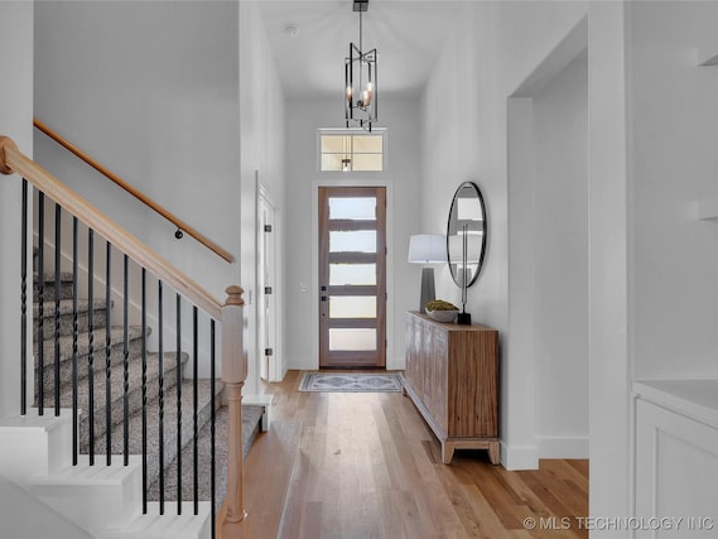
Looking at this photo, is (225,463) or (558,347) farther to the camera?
(558,347)

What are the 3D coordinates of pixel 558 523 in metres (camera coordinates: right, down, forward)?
(0.93, 1.18, 2.40)

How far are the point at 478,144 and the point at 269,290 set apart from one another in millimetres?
2762

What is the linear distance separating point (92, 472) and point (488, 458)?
7.57ft

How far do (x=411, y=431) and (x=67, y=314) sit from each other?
2.47m

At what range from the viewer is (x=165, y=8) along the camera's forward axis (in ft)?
12.2

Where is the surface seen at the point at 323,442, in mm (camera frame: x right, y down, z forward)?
(-248, 1206, 3567)

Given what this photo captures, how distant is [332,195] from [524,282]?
360cm

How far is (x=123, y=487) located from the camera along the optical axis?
1.81m

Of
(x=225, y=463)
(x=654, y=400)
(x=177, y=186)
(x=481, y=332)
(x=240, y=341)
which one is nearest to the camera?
(x=654, y=400)

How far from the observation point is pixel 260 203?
4818 mm

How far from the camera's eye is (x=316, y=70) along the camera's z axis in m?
5.44

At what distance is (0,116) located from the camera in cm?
182

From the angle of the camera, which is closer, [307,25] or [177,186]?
[177,186]

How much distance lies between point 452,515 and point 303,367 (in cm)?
393

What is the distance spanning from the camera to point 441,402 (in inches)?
130

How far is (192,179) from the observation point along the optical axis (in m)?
3.73

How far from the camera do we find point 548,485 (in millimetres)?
2840

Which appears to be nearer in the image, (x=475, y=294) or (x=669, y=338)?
(x=669, y=338)

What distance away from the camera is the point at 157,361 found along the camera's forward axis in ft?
11.0

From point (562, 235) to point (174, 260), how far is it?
264 centimetres

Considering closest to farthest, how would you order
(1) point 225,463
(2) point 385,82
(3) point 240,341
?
1. (3) point 240,341
2. (1) point 225,463
3. (2) point 385,82

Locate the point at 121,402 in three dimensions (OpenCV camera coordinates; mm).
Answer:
(-1190, 665, 2547)
